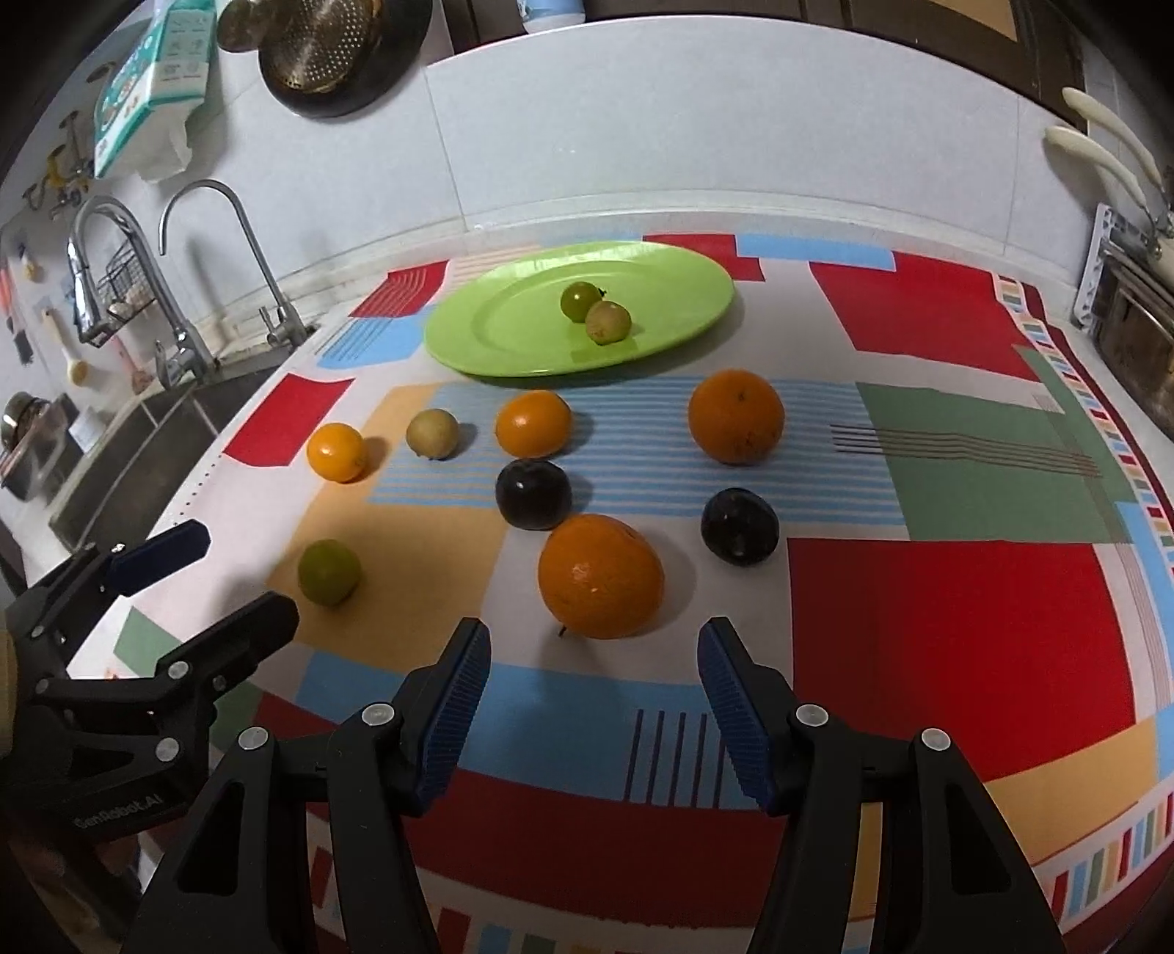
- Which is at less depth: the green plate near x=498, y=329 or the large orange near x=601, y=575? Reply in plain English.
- Between the green plate near x=498, y=329 and the large orange near x=601, y=575, the one more in the foreground is the large orange.
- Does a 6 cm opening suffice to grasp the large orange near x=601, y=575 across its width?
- Yes
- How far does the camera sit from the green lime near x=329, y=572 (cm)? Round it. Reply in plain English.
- From the viewpoint of this photo, the green lime near x=329, y=572 is 16 cm away.
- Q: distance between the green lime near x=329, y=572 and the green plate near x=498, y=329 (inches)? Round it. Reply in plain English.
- The vector from the green lime near x=329, y=572 to the green plate near x=498, y=329 has a length of 8 in.
